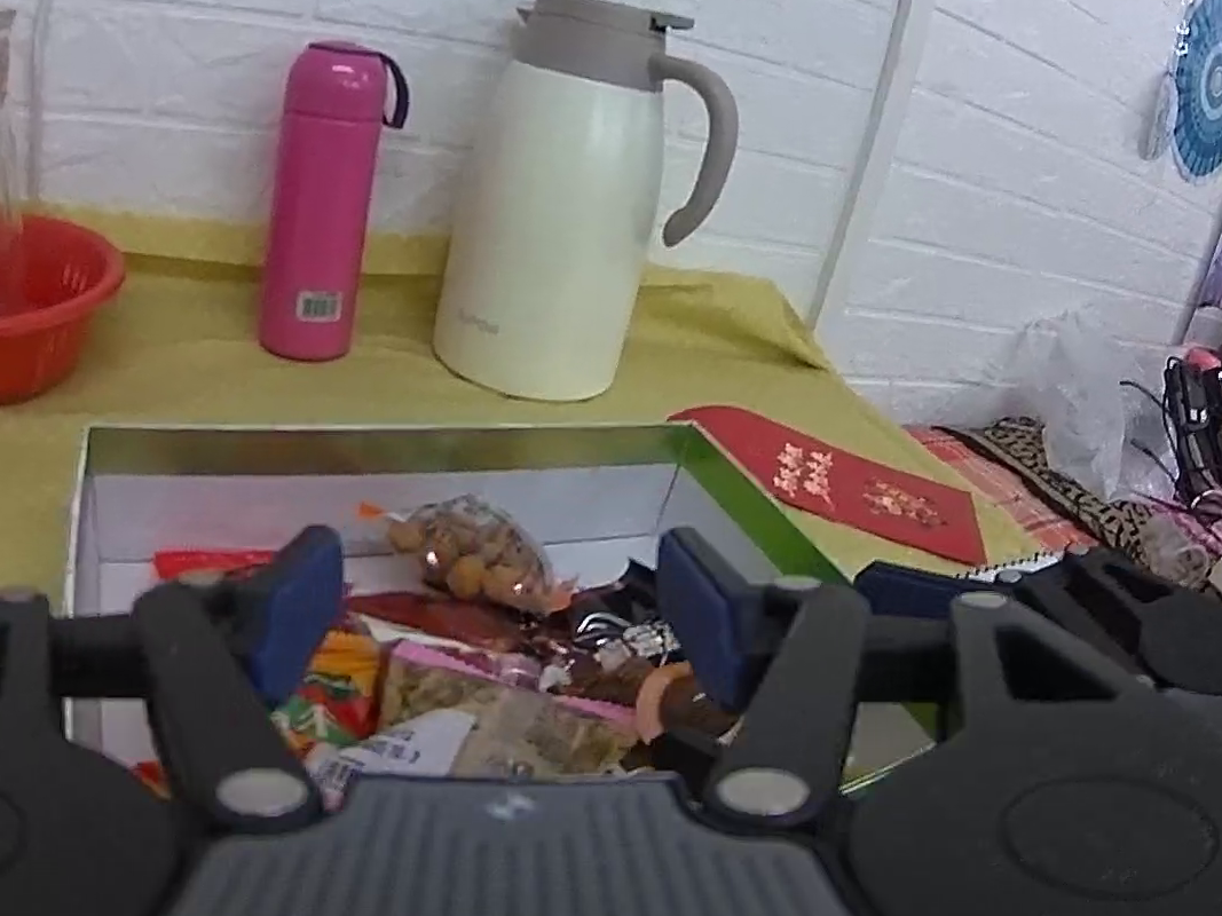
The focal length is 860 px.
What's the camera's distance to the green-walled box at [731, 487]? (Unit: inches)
Somewhere near 15.1 in.
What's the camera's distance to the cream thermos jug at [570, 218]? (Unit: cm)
Depth: 52.6 cm.
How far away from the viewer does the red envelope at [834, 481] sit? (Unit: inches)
About 20.9 in from the camera.
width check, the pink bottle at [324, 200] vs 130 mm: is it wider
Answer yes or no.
No
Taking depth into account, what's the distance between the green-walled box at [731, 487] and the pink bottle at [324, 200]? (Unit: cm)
They're about 29.5 cm apart.
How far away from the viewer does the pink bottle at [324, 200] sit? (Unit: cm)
Somewhere near 51.1 cm.
